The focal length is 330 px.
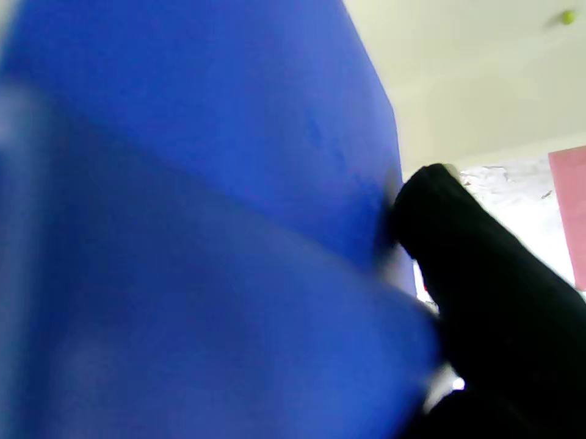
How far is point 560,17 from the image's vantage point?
12.3 centimetres

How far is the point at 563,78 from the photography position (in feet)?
0.45

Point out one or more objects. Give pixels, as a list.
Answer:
- scraper (187, 183)

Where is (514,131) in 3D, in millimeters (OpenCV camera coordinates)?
(99, -39, 147)

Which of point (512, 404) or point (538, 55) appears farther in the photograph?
point (538, 55)

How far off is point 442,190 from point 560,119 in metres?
0.10

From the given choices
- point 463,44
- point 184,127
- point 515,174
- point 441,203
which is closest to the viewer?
point 184,127

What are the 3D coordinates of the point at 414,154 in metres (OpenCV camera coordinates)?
(0.062, -0.033, 0.168)

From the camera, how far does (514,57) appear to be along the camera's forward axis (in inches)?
5.52

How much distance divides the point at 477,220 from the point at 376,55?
0.10m

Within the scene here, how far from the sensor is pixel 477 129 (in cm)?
15.4

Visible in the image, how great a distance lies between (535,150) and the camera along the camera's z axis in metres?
0.15

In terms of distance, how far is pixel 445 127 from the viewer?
16.0cm

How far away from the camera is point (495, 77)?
0.483 ft

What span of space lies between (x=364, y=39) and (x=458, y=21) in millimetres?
35

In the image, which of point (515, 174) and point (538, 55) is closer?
point (538, 55)

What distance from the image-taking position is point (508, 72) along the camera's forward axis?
14.5cm

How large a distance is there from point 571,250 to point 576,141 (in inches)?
2.98
